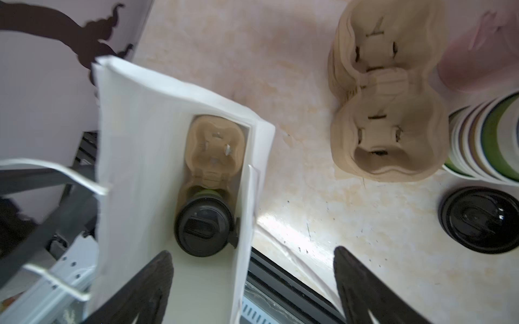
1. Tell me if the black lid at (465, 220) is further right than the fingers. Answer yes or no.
yes
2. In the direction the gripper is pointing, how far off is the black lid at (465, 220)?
approx. 0.151 m
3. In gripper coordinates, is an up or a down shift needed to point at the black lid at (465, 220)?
down
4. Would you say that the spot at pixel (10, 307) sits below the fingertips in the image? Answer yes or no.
yes
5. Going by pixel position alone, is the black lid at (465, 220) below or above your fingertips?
above
